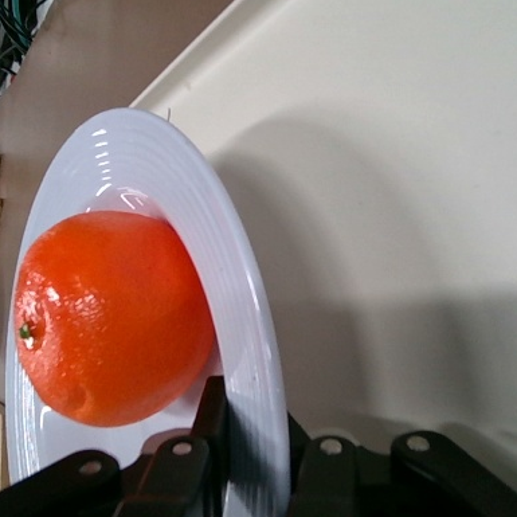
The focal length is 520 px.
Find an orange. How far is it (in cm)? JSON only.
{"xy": [113, 333], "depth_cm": 15.1}
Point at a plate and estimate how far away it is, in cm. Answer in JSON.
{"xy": [125, 160], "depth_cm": 18.3}
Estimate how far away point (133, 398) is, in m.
0.158
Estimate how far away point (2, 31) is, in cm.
78.7
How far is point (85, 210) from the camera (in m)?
0.217
